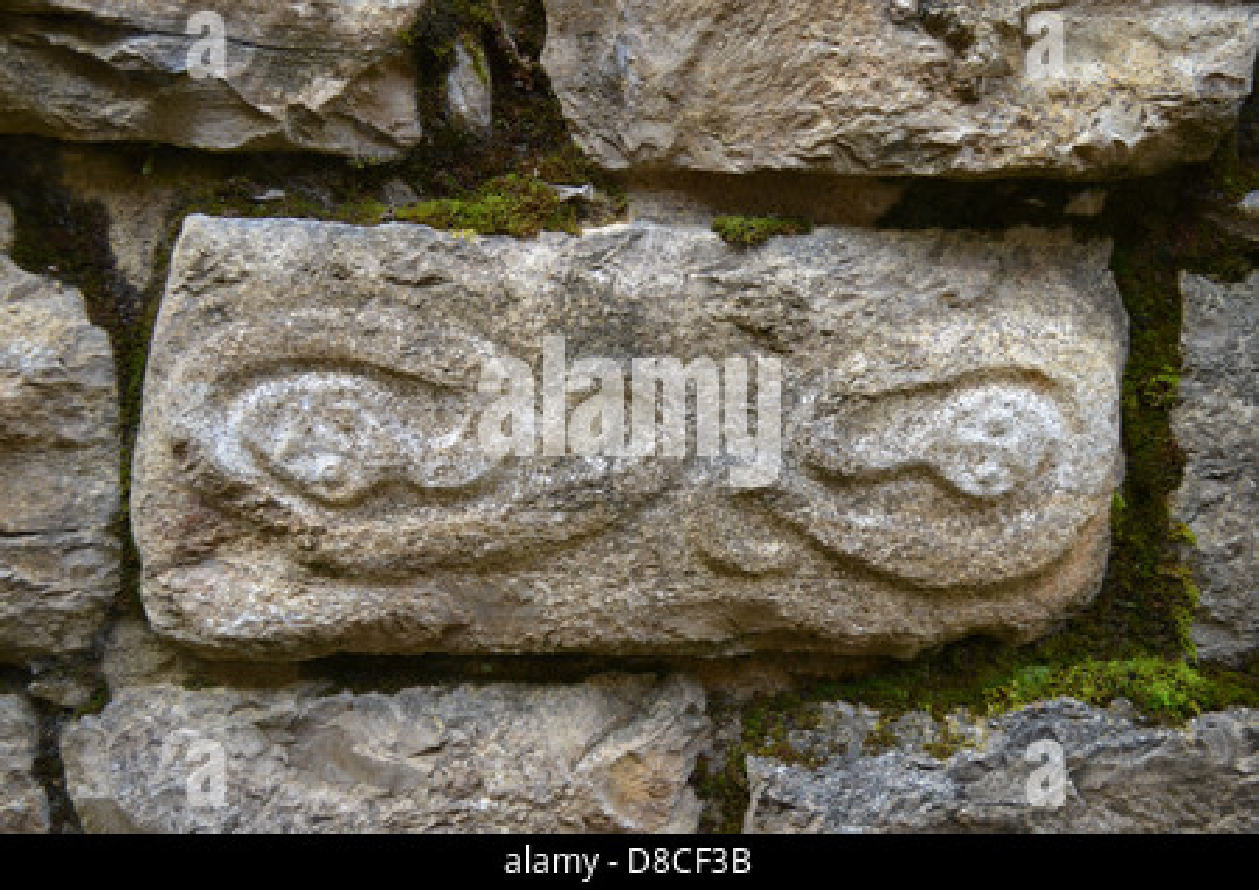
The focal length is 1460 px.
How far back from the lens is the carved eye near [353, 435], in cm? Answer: 65.9 centimetres
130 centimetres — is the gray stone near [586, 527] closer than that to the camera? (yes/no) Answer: Yes
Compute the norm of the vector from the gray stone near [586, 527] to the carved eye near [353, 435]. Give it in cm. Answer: 11.3 centimetres
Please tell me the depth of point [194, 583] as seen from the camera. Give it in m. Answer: 0.665 metres
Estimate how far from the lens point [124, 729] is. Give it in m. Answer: 0.689 metres
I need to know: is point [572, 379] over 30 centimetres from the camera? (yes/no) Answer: Yes
